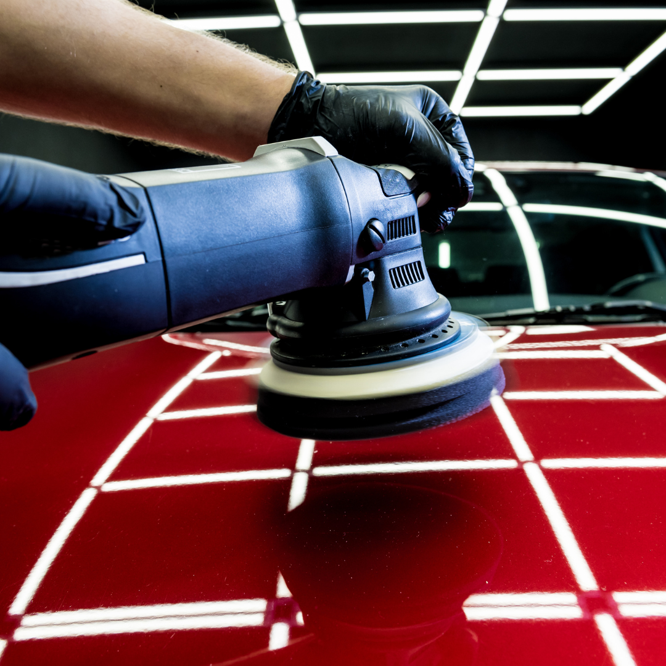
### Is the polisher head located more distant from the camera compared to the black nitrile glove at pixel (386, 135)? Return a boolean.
false

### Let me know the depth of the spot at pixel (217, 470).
18.2 inches

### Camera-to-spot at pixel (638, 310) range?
29.7 inches

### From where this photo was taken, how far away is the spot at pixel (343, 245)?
17.3 inches

